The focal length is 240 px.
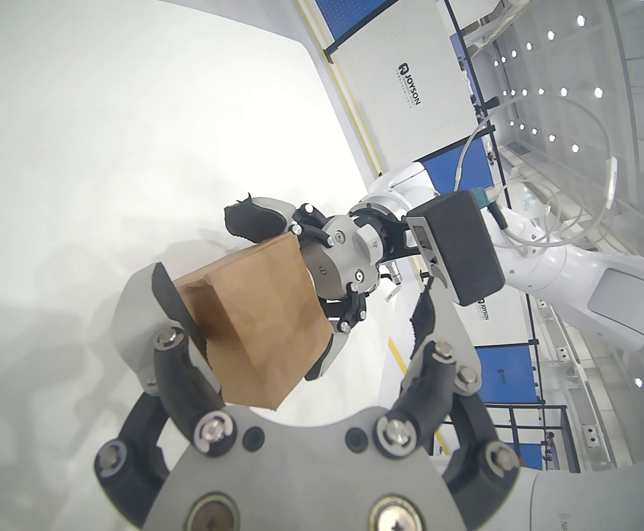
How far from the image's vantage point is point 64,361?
11.5 cm

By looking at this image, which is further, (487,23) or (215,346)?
(487,23)

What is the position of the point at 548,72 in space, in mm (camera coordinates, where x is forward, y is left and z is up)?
(3604, -4110, 3383)

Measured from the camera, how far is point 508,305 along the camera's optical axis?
10.085 feet

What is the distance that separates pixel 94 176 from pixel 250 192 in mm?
138

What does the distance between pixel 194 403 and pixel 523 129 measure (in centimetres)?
678.7

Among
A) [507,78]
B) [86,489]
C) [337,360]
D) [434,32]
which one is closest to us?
[86,489]

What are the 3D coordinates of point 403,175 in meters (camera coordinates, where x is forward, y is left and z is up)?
(0.277, -0.111, 0.109)

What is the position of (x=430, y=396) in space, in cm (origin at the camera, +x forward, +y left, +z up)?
(6.9, -3.6, -3.7)

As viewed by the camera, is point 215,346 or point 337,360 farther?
point 337,360

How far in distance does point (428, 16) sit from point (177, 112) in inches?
116.43

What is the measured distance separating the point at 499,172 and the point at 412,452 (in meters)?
3.230

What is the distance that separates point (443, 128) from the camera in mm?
2371

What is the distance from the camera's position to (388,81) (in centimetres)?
235.7

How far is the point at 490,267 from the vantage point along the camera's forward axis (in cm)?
13.9

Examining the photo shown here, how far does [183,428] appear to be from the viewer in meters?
0.061

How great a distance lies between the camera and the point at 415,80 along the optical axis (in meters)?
2.245

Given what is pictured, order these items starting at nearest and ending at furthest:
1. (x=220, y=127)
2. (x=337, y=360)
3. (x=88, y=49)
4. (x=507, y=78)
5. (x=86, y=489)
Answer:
(x=86, y=489) → (x=88, y=49) → (x=220, y=127) → (x=337, y=360) → (x=507, y=78)

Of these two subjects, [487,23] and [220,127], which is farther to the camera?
[487,23]

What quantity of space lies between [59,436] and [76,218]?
0.116 metres

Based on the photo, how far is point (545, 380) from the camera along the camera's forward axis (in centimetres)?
362.6

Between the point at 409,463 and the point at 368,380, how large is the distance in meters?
0.380

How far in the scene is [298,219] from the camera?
18.4 centimetres
